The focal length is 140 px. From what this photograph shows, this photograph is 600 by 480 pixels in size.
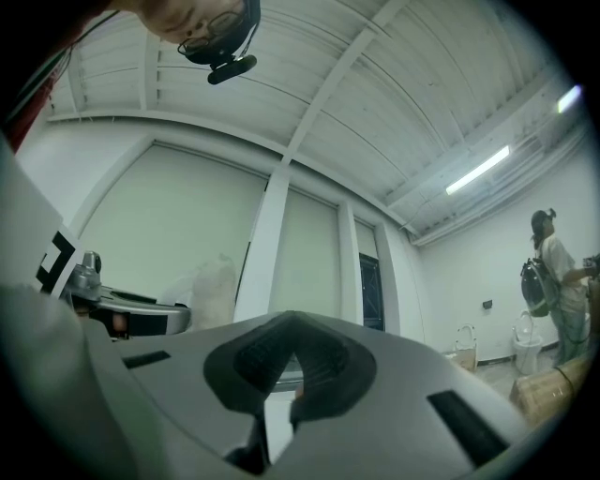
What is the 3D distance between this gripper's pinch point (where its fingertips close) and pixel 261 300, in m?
0.907

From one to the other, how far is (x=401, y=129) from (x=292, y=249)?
1874 millimetres

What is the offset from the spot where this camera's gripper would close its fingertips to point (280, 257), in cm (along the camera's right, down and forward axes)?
(-15.9, 11.4, 117.4)

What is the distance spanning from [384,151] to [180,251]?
239.3cm

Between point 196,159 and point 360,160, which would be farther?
point 360,160

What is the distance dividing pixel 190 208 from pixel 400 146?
2408mm

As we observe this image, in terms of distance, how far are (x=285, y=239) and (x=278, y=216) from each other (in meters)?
0.249

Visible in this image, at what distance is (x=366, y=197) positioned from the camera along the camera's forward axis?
6.412ft

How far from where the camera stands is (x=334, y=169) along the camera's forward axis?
5.983 feet

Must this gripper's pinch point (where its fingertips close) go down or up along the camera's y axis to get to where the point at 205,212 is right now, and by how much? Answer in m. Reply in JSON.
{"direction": "up", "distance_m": 0.283}

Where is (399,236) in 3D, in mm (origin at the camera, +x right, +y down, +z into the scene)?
(1897, -41, 2371)

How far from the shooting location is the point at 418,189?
166.6 centimetres

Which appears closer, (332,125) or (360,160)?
(332,125)

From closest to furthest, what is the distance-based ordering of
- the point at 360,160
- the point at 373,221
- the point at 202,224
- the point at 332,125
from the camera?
the point at 202,224 → the point at 332,125 → the point at 360,160 → the point at 373,221

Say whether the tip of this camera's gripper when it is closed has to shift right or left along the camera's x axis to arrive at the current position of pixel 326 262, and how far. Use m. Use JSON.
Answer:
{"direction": "right", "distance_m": 0.306}

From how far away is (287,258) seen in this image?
1.307 meters

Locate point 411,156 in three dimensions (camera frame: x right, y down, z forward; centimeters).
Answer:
(149.1, -110.4, 145.8)

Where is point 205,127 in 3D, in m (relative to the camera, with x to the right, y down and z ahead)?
(-1.092, -1.301, 1.246)

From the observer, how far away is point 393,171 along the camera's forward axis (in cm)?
171.2

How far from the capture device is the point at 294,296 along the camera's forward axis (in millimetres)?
1180

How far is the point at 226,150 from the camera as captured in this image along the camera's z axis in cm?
131.0

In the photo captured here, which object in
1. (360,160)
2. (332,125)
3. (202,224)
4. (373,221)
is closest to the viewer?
(202,224)

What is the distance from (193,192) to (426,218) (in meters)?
3.823

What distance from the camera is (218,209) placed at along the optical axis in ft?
3.852

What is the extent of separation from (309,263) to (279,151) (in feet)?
4.217

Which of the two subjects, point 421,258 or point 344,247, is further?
point 421,258

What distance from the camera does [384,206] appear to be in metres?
2.067
